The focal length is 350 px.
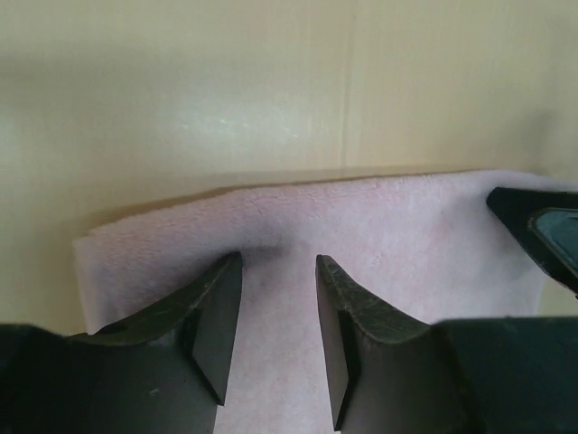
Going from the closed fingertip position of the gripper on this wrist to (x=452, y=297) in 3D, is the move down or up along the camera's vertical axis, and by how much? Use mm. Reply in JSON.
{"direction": "down", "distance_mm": 35}

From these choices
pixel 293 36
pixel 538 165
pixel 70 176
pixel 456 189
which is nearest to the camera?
pixel 70 176

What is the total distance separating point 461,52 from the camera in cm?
19.8

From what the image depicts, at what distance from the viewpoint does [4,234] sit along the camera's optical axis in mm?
110

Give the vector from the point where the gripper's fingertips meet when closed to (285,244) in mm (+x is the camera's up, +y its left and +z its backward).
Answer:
(6, -3, -7)

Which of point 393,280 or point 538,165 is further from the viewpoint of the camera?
point 538,165

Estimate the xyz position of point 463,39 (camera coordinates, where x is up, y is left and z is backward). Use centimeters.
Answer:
(10.3, -9.7, -19.7)

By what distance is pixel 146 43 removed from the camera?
11.8 cm

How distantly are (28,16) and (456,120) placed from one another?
20.6 centimetres

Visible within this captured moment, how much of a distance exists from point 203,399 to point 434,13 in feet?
0.667

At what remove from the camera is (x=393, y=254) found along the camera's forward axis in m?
0.197

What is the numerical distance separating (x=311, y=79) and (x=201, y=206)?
0.073 metres

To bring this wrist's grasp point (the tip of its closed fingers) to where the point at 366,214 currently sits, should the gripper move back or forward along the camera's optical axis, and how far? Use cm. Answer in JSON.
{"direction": "forward", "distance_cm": 2.8}

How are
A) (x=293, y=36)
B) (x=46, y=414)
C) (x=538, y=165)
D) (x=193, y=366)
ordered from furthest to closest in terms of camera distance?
(x=538, y=165)
(x=293, y=36)
(x=193, y=366)
(x=46, y=414)

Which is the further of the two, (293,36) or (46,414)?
(293,36)

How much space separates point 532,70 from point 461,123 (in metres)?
0.080

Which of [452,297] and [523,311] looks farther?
[523,311]

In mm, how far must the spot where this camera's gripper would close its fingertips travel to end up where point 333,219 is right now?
36

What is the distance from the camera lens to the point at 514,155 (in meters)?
0.252

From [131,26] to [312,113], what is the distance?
7.7 centimetres

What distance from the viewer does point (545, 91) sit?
25.4 centimetres

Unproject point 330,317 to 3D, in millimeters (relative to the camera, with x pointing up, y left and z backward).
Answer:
(-25, -11, -94)

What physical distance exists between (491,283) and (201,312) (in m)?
0.247

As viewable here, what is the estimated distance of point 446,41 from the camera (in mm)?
190

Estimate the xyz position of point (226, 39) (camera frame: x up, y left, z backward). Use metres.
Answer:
(0.068, 0.024, -0.131)

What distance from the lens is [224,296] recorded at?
0.373ft

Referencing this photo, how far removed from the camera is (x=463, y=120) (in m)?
0.214
